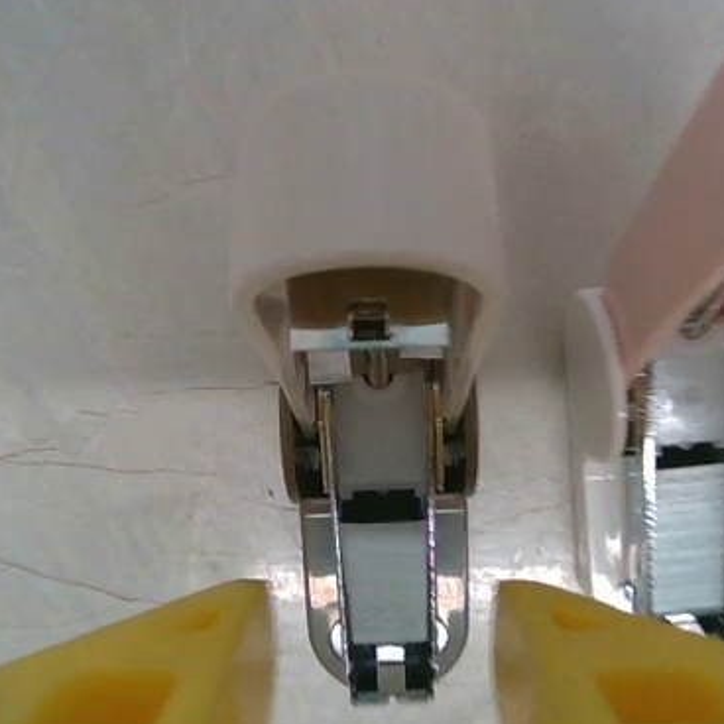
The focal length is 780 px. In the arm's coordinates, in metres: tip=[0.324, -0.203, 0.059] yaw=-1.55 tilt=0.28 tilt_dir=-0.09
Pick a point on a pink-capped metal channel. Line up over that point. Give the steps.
Pink-capped metal channel: pixel (376, 484)
Spot straight below the gripper: (379, 545)
Error right in the picture: about 0.000 m
Error up in the picture: about 0.009 m
Picture right, in the arm's axes = (cos(yaw), sin(yaw)) = (cos(-1.55), sin(-1.55)) = (0.021, -1.000)
Picture up, in the arm's axes = (-sin(yaw), cos(yaw)) = (1.000, 0.021)
Move = error right * picture right + error up * picture up = 0.000 * (0.021, -1.000) + 0.009 * (1.000, 0.021) = (0.009, 0.000) m
Goal = tip + move = (0.324, -0.203) + (0.009, 0.000) = (0.333, -0.203) m
Distance to move = sqrt(0.009^2 + 0.000^2) = 0.009 m
Lined up before the move (within 0.02 m)? 0.009 < 0.02, so yes
